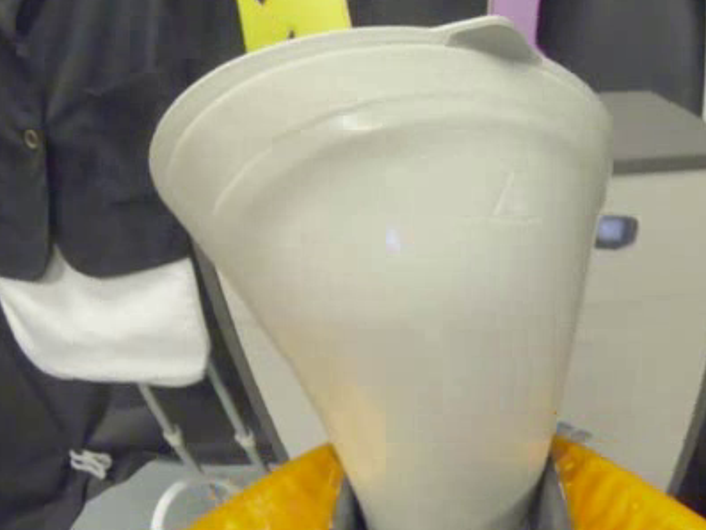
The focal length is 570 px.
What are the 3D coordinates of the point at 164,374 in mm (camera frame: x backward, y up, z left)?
(-692, -161, 244)

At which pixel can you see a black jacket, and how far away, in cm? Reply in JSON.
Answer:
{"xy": [88, 41], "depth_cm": 52.9}

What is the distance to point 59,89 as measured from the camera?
553mm

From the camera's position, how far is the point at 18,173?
596 millimetres

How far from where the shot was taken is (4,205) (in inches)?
24.23

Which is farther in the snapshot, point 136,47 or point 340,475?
point 136,47

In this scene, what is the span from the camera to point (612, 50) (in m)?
0.891

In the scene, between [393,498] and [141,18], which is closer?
[393,498]

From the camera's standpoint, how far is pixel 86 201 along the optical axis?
1.983 ft

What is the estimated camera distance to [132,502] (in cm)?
135.3

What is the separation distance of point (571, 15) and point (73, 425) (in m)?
1.658

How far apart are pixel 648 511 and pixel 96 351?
0.715 metres

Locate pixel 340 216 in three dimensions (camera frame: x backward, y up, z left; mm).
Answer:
(-93, 9, 2)

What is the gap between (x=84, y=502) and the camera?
1359mm

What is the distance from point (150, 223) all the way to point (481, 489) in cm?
57.2

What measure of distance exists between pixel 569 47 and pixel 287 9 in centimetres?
51.7

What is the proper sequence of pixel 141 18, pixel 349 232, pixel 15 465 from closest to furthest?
1. pixel 349 232
2. pixel 141 18
3. pixel 15 465

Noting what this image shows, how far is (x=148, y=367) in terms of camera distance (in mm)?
689
